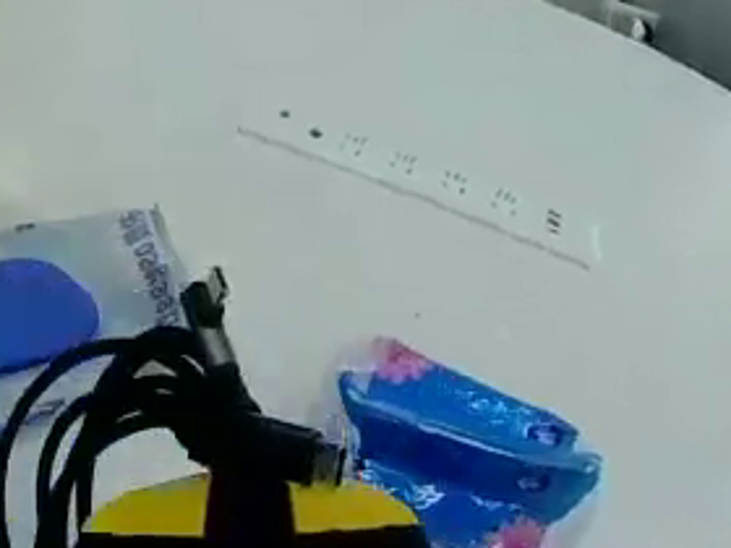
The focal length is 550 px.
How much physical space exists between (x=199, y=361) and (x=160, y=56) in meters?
0.434

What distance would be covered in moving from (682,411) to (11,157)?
506 mm

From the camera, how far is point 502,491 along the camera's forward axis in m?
0.244

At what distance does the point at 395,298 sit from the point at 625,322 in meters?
0.170

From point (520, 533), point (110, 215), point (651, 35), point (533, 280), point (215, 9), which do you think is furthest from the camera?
point (651, 35)

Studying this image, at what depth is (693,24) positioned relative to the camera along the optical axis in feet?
5.046

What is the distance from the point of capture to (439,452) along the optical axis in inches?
9.42

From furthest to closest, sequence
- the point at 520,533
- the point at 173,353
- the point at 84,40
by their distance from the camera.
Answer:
the point at 84,40, the point at 520,533, the point at 173,353

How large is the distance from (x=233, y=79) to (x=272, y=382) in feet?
0.973

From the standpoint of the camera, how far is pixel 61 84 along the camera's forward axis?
40.8 centimetres

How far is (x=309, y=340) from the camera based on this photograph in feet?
0.973

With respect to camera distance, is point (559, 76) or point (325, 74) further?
point (559, 76)

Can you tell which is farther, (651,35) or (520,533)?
(651,35)

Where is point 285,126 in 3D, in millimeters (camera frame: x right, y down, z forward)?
(-61, -116, 421)

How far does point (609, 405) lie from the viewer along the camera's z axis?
30.9cm

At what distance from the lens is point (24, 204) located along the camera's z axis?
0.313 metres

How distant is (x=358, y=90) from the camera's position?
482 millimetres

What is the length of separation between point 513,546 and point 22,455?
23.7 centimetres

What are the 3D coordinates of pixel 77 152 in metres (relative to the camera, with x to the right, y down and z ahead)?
(-0.208, -0.089, 0.356)

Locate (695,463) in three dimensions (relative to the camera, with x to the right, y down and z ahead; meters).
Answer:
(0.217, 0.119, 0.292)

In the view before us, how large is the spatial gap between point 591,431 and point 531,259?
0.131 m

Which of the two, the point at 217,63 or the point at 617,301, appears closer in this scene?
the point at 617,301

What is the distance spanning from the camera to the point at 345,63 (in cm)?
51.1
